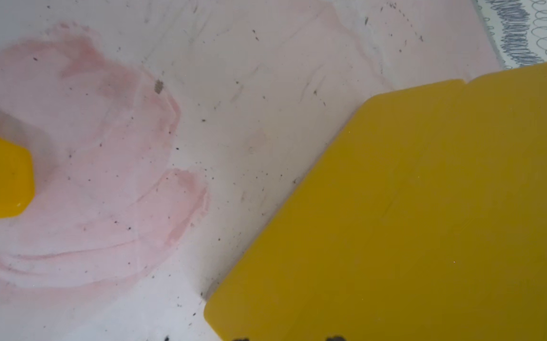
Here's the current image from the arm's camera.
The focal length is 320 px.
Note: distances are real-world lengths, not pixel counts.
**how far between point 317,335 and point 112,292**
Approximately 9.9 cm

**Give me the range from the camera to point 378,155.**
Approximately 18.6 cm

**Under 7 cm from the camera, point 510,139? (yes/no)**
No

